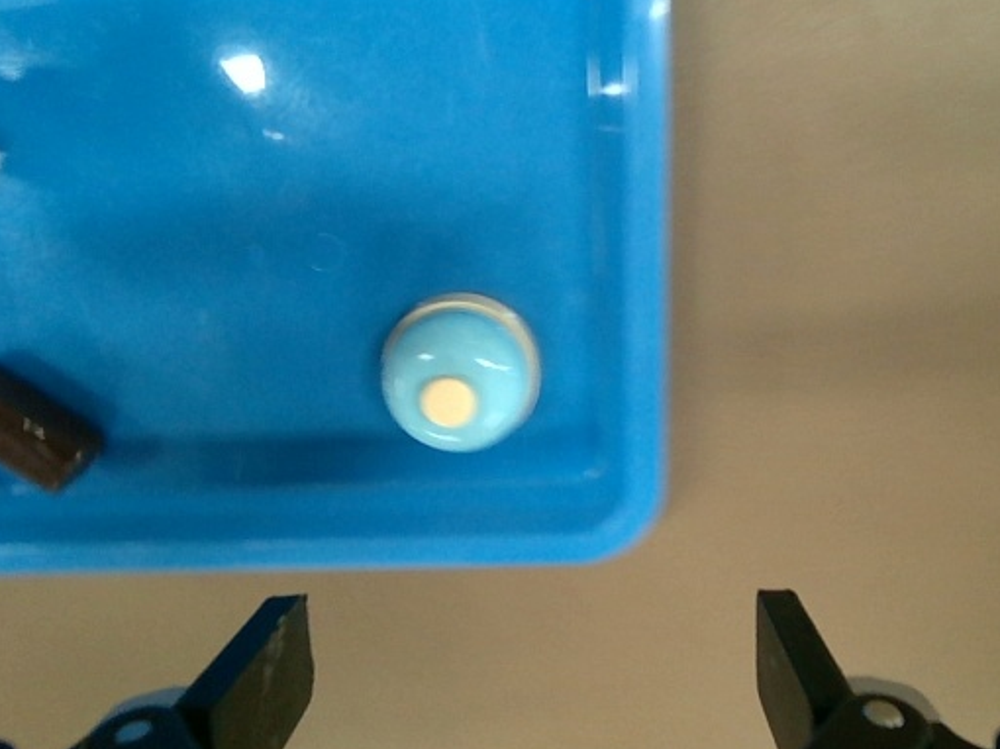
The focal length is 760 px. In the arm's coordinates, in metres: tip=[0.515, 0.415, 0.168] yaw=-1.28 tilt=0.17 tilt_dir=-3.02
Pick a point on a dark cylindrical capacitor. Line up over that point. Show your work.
Dark cylindrical capacitor: pixel (26, 422)
Spot straight below the gripper: (564, 360)
Error right in the picture ≈ -0.222 m
Error up in the picture ≈ -0.018 m
Picture right, in the arm's axes = (cos(yaw), sin(yaw)) = (cos(-1.28), sin(-1.28)) = (0.287, -0.958)
Picture up, in the arm's axes = (-sin(yaw), cos(yaw)) = (0.958, 0.287)
Move = error right × picture right + error up × picture up = -0.222 × (0.287, -0.958) + (-0.018) × (0.958, 0.287) = (-0.081, 0.208) m
New position = tip + move = (0.515, 0.415) + (-0.081, 0.208) = (0.434, 0.623) m
Distance to move = √((-0.081)² + 0.208²) = 0.223 m
Already lined up (within 0.02 m)? 0.223 ≥ 0.02, so no
